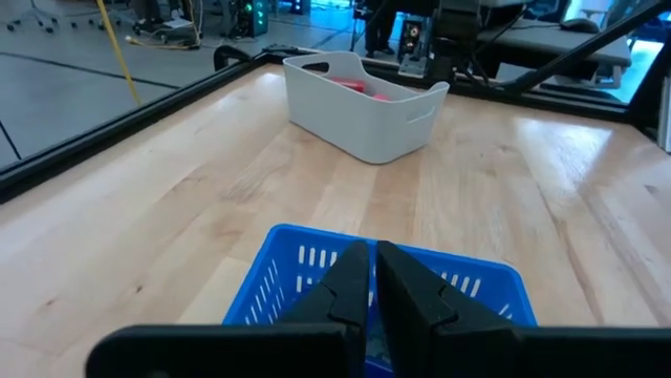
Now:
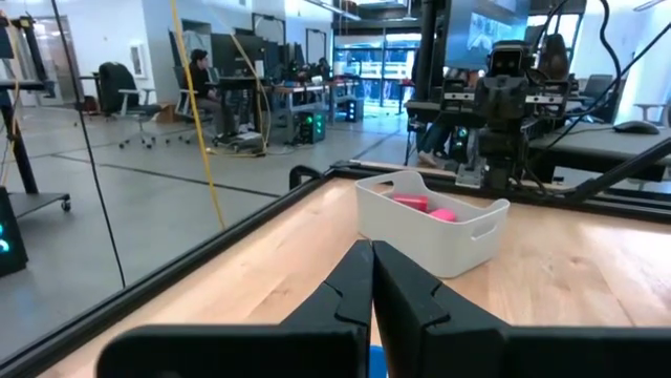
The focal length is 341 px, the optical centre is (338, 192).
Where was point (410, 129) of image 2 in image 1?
[356, 16]
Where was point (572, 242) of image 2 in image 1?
[504, 131]
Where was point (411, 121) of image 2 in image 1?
[358, 6]
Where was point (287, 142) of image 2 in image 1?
[224, 33]
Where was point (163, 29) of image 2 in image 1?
out of view
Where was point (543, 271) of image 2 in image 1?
[474, 158]
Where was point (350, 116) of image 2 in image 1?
[296, 6]
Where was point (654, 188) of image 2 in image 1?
[585, 85]
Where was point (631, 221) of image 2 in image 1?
[560, 114]
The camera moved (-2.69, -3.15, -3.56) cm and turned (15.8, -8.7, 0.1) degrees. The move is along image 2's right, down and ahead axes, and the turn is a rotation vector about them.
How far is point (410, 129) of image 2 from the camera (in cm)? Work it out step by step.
Same point in image 1: (356, 16)
Lens distortion: small
With the camera's turn undone = (356, 16) rotated by (-15.8, 8.7, -0.1) degrees = (405, 121)
Shift in y = 121 − 129 = -8 px, too small to triangulate
Depth by eye ≈ 128.7 cm
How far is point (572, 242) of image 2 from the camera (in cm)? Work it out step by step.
Same point in image 1: (504, 131)
Lens distortion: small
With the camera's turn undone = (504, 131) rotated by (-15.8, 8.7, -0.1) degrees = (571, 224)
Shift in y = 224 − 242 = -18 px
Pixels from centre = 224 − 192 = 32 px
Depth = (focal length × move down − pixels from centre × move ahead) ÷ shift = (341 × (-3.15) − 32 × (-3.56)) ÷ (-18) = (-1074.15 − (-113.92)) ÷ (-18) = -960.23 ÷ (-18) = 53.3 cm
